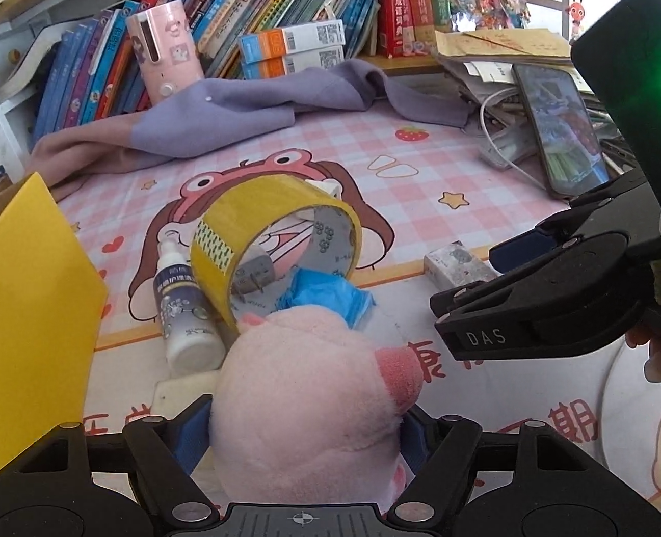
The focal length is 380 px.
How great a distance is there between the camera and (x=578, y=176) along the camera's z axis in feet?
0.942

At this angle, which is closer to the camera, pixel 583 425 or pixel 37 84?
pixel 583 425

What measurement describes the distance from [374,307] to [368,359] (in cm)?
12.2

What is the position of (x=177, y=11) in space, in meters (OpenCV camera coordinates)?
(-0.194, -0.350, 0.392)

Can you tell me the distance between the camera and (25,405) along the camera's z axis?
13.8 centimetres

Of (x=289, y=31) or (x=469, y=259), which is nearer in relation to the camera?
(x=469, y=259)

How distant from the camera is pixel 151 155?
423 millimetres

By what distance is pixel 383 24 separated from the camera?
0.518 m

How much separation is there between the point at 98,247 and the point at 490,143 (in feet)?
1.291

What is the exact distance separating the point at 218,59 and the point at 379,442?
0.582 meters

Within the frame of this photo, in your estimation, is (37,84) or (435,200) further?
(37,84)

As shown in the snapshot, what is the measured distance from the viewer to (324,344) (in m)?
0.116

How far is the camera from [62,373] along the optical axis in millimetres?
180

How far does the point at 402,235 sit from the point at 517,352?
0.175 meters

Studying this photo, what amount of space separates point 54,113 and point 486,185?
65.6 centimetres

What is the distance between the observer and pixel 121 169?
43.5 cm

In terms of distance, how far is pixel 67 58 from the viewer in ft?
1.429

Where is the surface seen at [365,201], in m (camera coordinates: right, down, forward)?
(0.029, -0.056, 0.313)

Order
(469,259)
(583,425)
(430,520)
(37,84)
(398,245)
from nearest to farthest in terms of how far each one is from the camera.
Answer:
(430,520) < (583,425) < (469,259) < (398,245) < (37,84)

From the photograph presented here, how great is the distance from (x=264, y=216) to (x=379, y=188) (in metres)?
0.173

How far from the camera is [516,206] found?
29.0 cm

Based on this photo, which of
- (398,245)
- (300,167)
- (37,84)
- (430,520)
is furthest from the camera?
(37,84)

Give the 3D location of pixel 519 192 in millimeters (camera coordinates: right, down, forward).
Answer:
(169, -71, 306)
